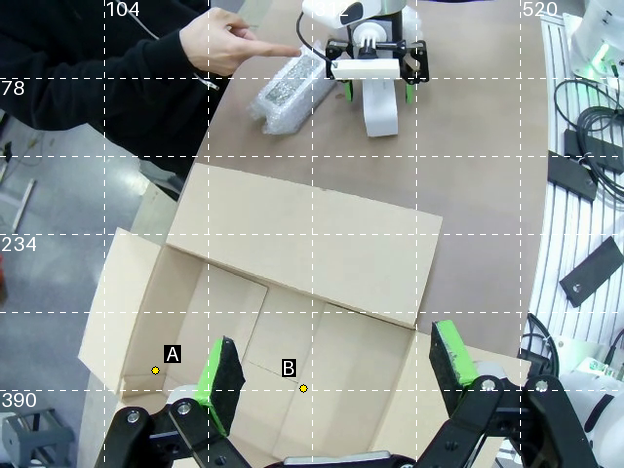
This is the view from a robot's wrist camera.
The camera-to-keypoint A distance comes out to 50.0 cm.
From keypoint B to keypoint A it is 24.2 cm.
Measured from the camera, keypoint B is 46.1 cm away.
